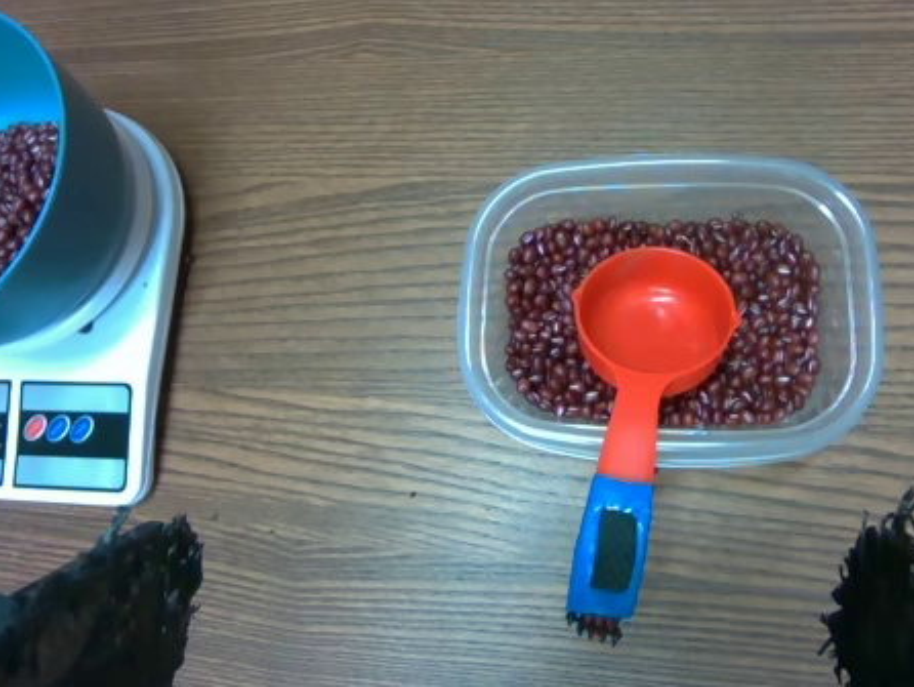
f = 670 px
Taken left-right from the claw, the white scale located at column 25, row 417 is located 11 inches left.
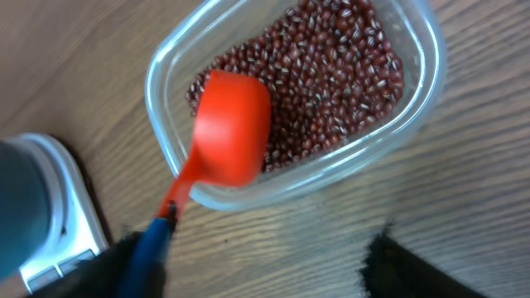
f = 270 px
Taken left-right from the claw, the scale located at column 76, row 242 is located 8 inches left.
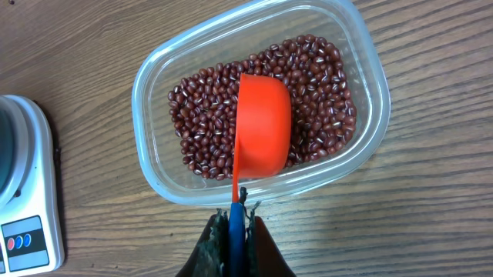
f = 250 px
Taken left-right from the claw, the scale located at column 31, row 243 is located 9 inches left.
